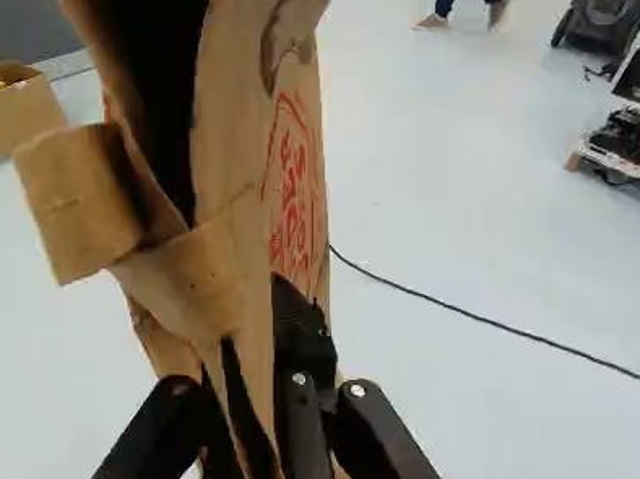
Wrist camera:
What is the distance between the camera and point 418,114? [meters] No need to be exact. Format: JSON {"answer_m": 2.5}
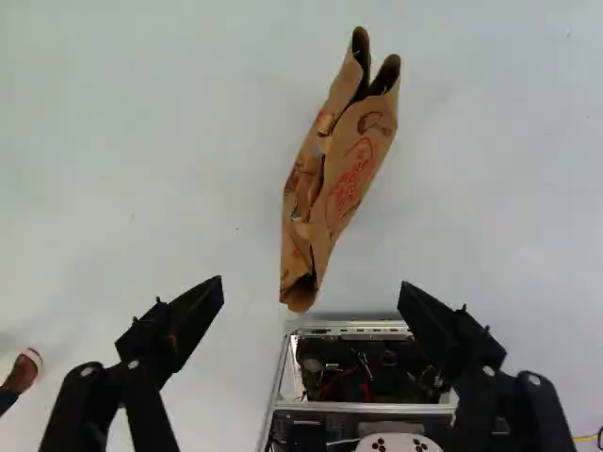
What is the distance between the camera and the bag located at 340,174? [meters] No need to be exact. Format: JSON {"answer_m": 0.4}
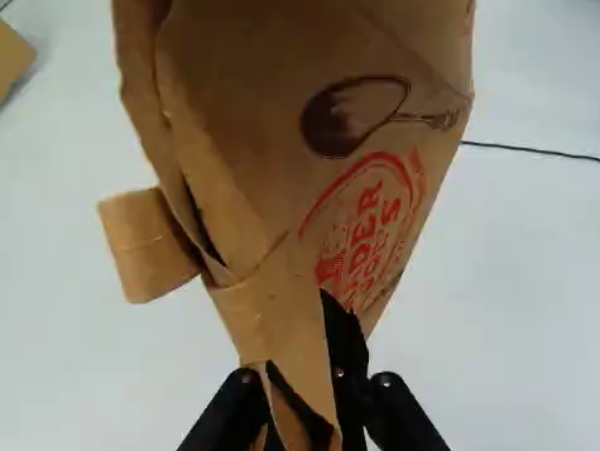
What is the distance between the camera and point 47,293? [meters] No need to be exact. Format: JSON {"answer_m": 1.1}
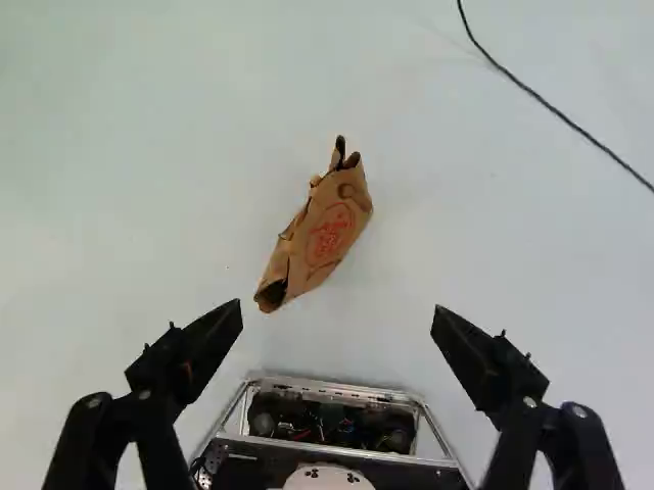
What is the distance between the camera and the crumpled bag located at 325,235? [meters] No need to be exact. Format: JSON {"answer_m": 0.6}
